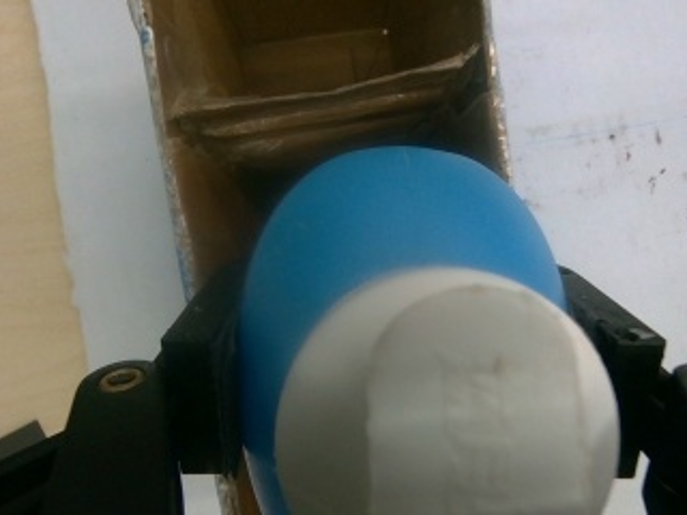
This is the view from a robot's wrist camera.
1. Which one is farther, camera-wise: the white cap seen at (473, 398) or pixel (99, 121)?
Pixel (99, 121) is the farther one.
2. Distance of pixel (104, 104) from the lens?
Depth: 314 mm.
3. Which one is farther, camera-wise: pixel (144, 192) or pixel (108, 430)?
My answer is pixel (144, 192).
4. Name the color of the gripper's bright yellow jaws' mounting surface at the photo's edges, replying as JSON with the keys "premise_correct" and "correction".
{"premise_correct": false, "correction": "The gripper's jaws are black, not bright yellow."}
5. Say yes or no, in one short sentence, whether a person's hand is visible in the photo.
No, there is no person's hand in view.
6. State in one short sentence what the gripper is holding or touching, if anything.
The gripper is holding a rounded blue object with a white end.
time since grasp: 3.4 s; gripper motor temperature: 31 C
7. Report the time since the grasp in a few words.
3.4 s
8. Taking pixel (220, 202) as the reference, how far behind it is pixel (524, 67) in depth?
Something like 129 mm.
